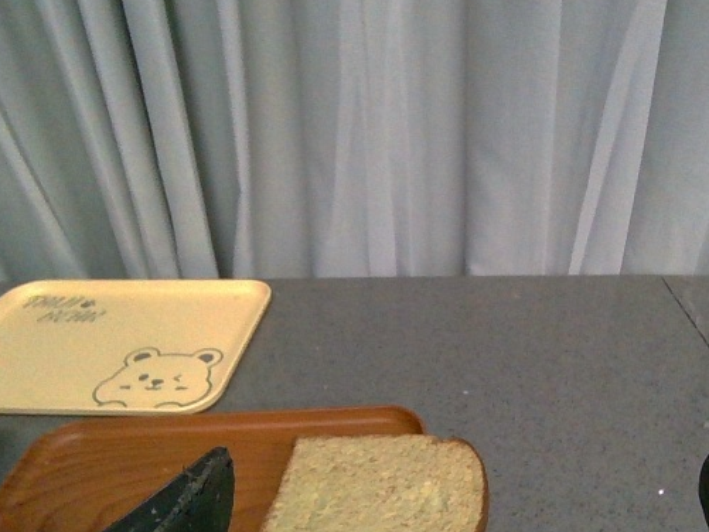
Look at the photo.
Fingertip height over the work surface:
24.7 centimetres
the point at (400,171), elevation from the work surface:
13.0 centimetres
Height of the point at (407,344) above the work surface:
0.0 centimetres
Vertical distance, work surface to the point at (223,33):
26.9 centimetres
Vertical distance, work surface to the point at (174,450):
0.0 centimetres
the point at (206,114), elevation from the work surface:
19.0 centimetres
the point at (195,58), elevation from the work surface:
24.5 centimetres
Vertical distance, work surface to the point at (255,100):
20.5 centimetres
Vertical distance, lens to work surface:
32.1 centimetres
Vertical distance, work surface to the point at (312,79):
22.7 centimetres
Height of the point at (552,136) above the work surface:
17.5 centimetres
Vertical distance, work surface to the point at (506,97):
21.2 centimetres
